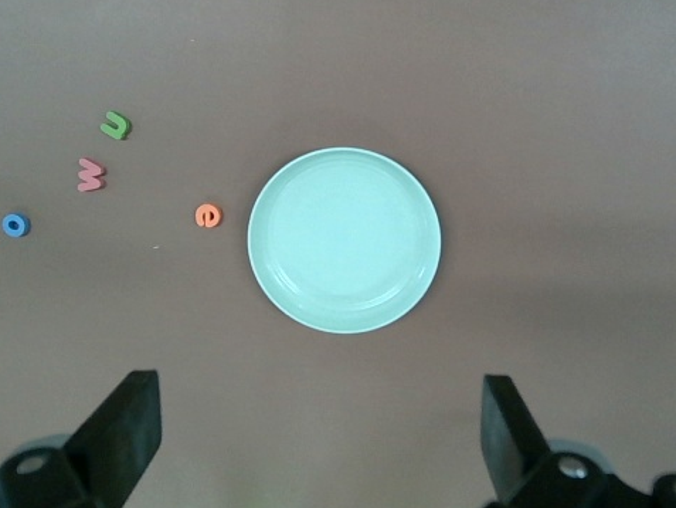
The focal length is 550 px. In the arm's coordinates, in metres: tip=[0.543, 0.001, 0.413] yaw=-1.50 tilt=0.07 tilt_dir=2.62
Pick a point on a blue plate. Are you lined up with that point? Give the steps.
Blue plate: at (345, 227)
Where the gripper would land: (362, 176)
Gap right in the picture ≈ -0.019 m
Gap up in the picture ≈ -0.055 m
Picture right, in the arm's axes = (cos(yaw), sin(yaw)) = (cos(-1.50), sin(-1.50)) = (0.071, -0.997)
Picture up, in the arm's axes = (-sin(yaw), cos(yaw)) = (0.997, 0.071)
Move = gap right · picture right + gap up · picture up = -0.019 · (0.071, -0.997) + (-0.055) · (0.997, 0.071) = (-0.056, 0.015) m
Target = tip + move = (0.543, 0.001) + (-0.056, 0.015) = (0.487, 0.016) m
Length of the move = √((-0.056)² + 0.015²) = 0.058 m
Lined up (within 0.02 m)? 0.058 ≥ 0.02, so no
